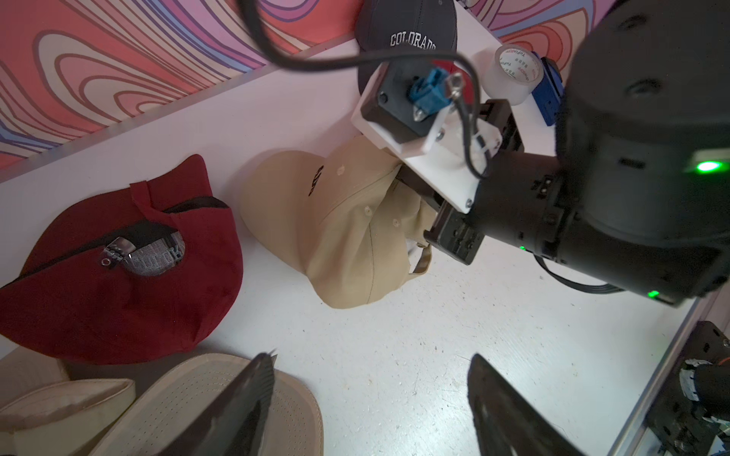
nearest to gripper (the tan cap @ 335,236 | the dark red cap @ 118,276): tan cap
jaw tips to the silver buckle @ 118,250 forward along the tool axis (centimetres): 16.8
the silver buckle @ 118,250 L-R distance from jaws (centimetres): 26.4 to the left
